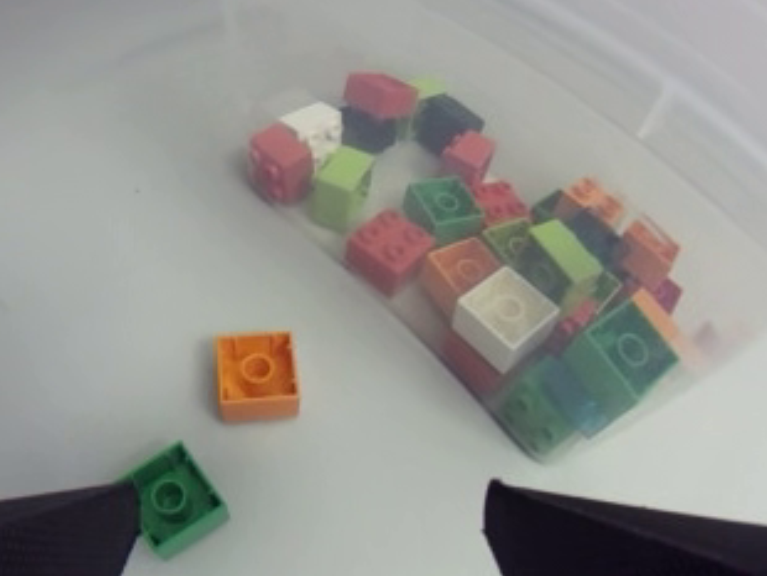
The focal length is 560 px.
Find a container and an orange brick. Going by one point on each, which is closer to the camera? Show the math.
Container: at (716, 87), depth ≈ 19.7 cm
Orange brick: at (256, 374), depth ≈ 23.5 cm
Depths: 19.7 < 23.5
Answer: container
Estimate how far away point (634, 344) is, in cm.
15.2
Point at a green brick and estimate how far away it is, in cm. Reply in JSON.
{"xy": [176, 503], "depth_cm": 20.5}
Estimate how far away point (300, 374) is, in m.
0.251
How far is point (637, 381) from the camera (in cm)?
16.0
